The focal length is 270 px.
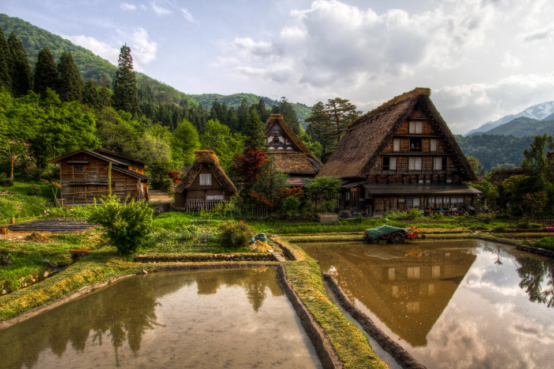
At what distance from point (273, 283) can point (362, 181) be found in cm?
1615

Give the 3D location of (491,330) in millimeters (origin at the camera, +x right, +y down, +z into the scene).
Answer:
(4861, 3304, 6176)

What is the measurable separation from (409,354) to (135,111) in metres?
58.1

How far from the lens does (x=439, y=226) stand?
1844 centimetres

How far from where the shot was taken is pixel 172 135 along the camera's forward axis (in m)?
49.8

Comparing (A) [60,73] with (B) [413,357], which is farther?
(A) [60,73]

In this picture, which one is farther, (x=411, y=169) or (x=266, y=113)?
(x=266, y=113)

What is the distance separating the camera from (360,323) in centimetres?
650

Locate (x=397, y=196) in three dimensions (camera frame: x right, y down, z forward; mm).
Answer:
(9862, 1012, 22219)

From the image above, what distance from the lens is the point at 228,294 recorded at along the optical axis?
8305 mm

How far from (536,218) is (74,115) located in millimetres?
40254

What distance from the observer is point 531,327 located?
6352 millimetres

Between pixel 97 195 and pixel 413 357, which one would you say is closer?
pixel 413 357

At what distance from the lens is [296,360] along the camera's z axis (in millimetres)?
5027

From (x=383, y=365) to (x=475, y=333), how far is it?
302 centimetres

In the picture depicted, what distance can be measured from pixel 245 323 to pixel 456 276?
8.00 m

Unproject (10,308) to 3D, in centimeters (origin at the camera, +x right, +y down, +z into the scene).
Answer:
(-655, 304, 670)

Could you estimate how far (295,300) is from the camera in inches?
295

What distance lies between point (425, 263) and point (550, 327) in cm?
493

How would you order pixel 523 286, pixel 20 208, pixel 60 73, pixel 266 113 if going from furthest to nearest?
1. pixel 266 113
2. pixel 60 73
3. pixel 20 208
4. pixel 523 286

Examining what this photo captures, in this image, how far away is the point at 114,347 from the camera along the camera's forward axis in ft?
18.1

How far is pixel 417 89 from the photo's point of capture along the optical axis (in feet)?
74.8

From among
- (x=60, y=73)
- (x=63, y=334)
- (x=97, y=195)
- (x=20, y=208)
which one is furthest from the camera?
(x=60, y=73)
